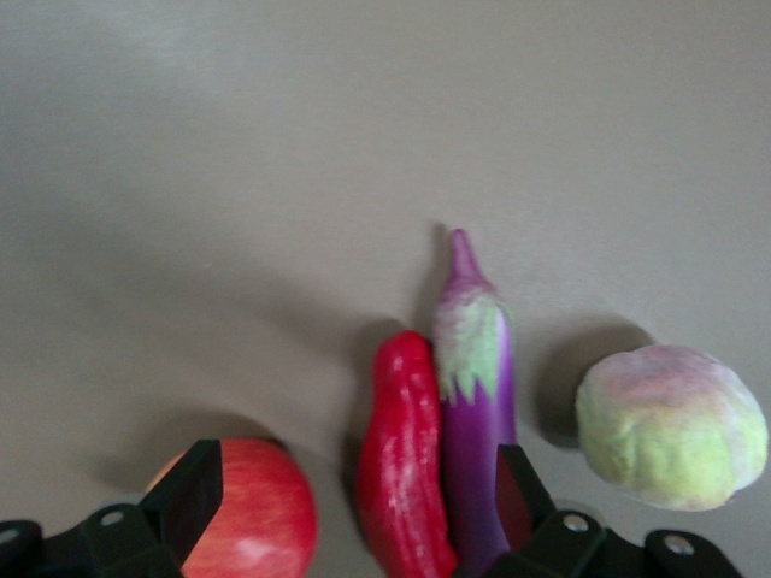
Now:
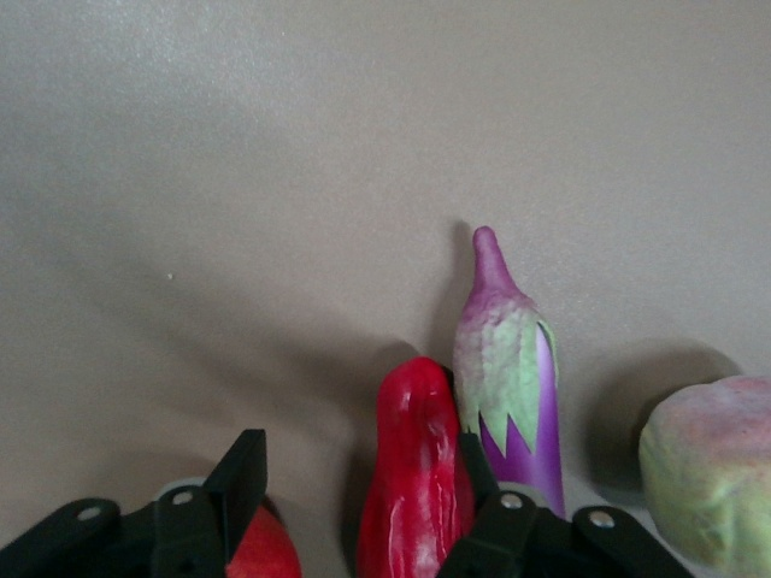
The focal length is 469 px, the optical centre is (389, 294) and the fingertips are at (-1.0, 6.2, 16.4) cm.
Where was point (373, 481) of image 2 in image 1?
[371, 426]
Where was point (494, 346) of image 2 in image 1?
[464, 321]
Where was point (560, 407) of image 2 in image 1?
[517, 369]
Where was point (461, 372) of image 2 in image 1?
[439, 342]
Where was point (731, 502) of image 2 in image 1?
[634, 435]
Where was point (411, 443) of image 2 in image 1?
[400, 396]
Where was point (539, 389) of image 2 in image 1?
[498, 354]
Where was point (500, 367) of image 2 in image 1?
[469, 338]
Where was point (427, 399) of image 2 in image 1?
[412, 362]
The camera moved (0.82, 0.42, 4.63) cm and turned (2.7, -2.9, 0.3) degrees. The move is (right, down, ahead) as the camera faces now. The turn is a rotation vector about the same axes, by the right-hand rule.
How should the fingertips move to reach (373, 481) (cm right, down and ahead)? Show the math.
Same point in image 1: (371, 426)
Lens distortion: small
Corrected for the turn = (371, 426) rotated by (-2.7, 2.9, -0.3) degrees = (395, 450)
Parallax in y = 450 - 481 = -31 px
Pixels from centre = 450 - 294 = 156 px
Depth = (focal length · move down - pixels from centre · move ahead) / parallax = (469 · 0.42 - 156 · 4.63) / (-31) = (196.98 - 722.28) / (-31) = -525.3 / (-31) = 16.9 cm
Right of the camera = (x - centre x) · depth / focal length = (373 - 389) · 16.9 / 469 = -0.6 cm
Down from the camera = (y - centre y) · depth / focal length = (481 - 294) · 16.9 / 469 = 6.7 cm
Offset = (right, down, depth) - fingertips = (-0.6, 6.7, 16.9) - (-1.0, 6.2, 16.4) = (0.4, 0.5, 0.5) cm
Between the fingers? yes
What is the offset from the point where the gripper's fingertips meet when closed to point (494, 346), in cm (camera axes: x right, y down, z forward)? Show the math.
Same point in image 1: (464, 321)
Lens distortion: small
Corrected for the turn = (464, 321) rotated by (-2.7, 2.9, -0.3) degrees = (489, 343)
Parallax in x = 489 - 494 = -5 px, too small to triangulate
Estimated depth ≈ 15.6 cm
Right of the camera = (x - centre x) · depth / focal length = (494 - 389) · 15.6 / 469 = 3.5 cm
Down from the camera = (y - centre y) · depth / focal length = (346 - 294) · 15.6 / 469 = 1.7 cm
Offset = (right, down, depth) - fingertips = (3.5, 1.7, 15.6) - (-1.0, 6.2, 16.4) = (4.5, -4.5, -0.8) cm
Between the fingers? no
